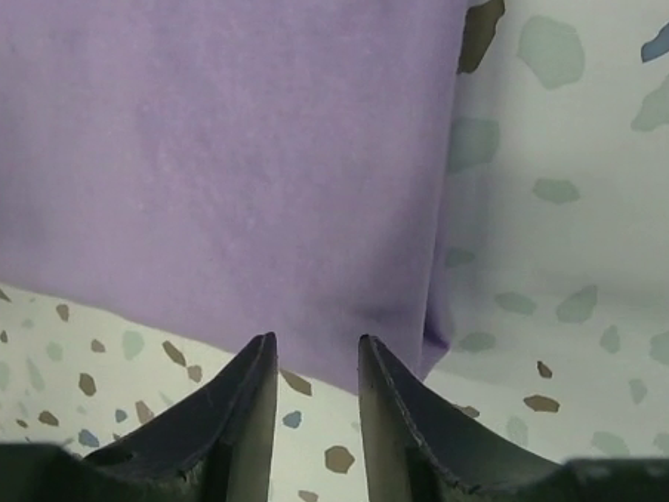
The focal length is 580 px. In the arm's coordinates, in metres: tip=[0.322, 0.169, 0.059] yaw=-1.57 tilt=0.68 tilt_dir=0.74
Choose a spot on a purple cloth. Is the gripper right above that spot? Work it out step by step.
Purple cloth: pixel (182, 114)
Going straight down, the gripper lands at: (380, 290)
Gap right in the image: about -0.076 m
Gap up in the image: about 0.049 m
Image right, in the arm's axes = (cos(yaw), sin(yaw)) = (cos(-1.57), sin(-1.57)) = (0.001, -1.000)
Image up, in the arm's axes = (-sin(yaw), cos(yaw)) = (1.000, 0.001)
Move = gap right * image right + gap up * image up = -0.076 * (0.001, -1.000) + 0.049 * (1.000, 0.001) = (0.049, 0.076) m
Target = tip + move = (0.322, 0.169) + (0.049, 0.076) = (0.371, 0.245) m
Distance to move = sqrt(0.049^2 + 0.076^2) = 0.090 m
Lined up (within 0.02 m)? 0.090 >= 0.02, so no
